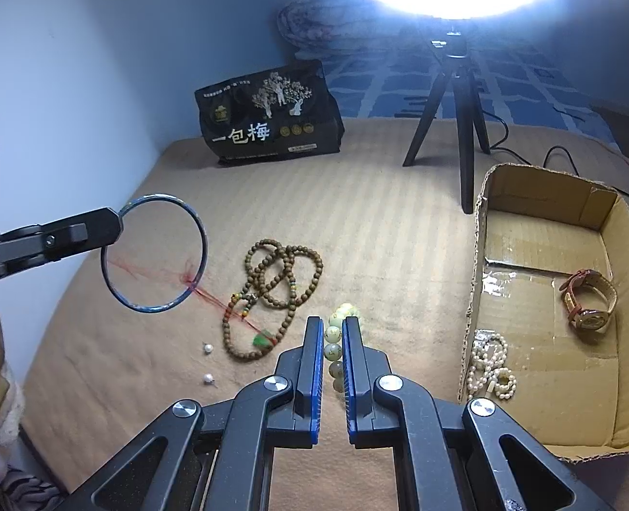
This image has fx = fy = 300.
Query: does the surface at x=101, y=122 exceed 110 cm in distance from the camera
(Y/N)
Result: N
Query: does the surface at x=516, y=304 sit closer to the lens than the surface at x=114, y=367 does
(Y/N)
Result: Y
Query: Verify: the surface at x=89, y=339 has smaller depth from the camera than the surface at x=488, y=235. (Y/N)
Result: N
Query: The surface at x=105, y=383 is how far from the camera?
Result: roughly 29 cm
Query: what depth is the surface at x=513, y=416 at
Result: roughly 16 cm
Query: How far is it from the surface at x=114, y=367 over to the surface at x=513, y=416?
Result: roughly 43 cm
